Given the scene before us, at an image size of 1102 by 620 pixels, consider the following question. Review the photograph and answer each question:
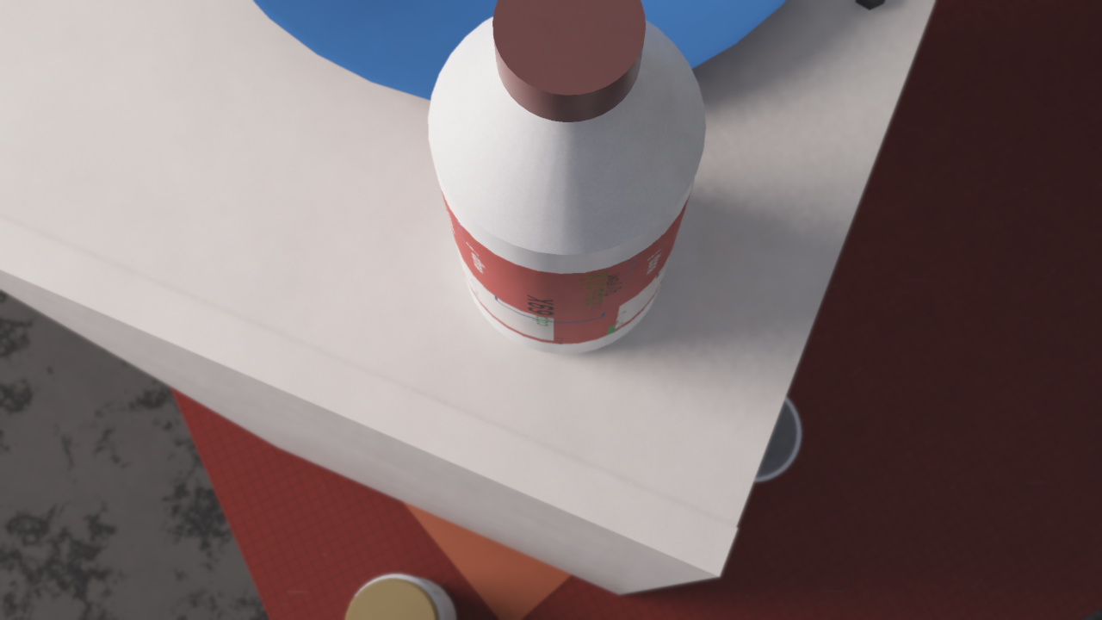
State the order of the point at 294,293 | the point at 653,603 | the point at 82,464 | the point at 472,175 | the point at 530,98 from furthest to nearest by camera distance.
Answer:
the point at 82,464, the point at 653,603, the point at 294,293, the point at 472,175, the point at 530,98

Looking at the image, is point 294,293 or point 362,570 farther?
point 362,570

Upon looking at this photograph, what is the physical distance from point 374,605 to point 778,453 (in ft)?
1.077

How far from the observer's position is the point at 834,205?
0.382m

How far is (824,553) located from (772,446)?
95 millimetres

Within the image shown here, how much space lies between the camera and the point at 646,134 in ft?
0.827

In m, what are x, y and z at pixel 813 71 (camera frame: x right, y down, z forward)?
(0.089, -0.081, 0.394)

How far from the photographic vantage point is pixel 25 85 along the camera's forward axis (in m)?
0.394

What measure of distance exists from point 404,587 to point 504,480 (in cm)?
47.2

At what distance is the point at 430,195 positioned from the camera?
0.383 metres

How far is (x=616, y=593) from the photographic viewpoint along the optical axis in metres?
0.920

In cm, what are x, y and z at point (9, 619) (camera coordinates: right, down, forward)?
(-75.6, 43.2, 162.6)

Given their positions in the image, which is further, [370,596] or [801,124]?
[370,596]

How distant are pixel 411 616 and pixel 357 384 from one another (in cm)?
47.0

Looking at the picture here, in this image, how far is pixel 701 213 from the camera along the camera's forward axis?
0.382 m

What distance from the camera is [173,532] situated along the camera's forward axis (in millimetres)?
1654

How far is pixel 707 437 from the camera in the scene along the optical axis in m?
0.363
